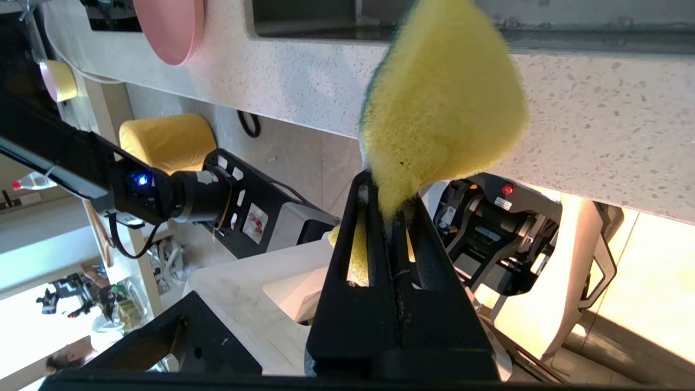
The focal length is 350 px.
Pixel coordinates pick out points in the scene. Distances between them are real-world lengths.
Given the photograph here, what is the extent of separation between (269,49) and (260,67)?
0.031 metres

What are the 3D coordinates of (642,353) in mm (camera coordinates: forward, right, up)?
(1046, 890, -473)

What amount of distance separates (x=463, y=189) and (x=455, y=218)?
0.094 m

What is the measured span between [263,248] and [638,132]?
19.18 inches

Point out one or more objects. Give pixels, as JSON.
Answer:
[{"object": "sponge", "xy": [445, 109]}]

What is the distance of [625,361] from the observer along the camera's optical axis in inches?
42.50

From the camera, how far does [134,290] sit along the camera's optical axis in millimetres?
1426

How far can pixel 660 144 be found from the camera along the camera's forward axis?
22.1 cm

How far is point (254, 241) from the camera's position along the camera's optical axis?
0.583 m

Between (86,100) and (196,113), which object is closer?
(86,100)

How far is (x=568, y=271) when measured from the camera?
34.48 inches

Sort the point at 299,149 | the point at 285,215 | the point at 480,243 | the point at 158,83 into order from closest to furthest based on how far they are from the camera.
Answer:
the point at 285,215 < the point at 158,83 < the point at 480,243 < the point at 299,149

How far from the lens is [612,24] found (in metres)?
0.371

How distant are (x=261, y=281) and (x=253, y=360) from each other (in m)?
0.094

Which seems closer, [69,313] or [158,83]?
[158,83]

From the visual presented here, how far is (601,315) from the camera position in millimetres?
1096

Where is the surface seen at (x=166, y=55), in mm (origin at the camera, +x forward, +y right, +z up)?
(565, -295, 232)

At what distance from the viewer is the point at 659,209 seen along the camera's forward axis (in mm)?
231
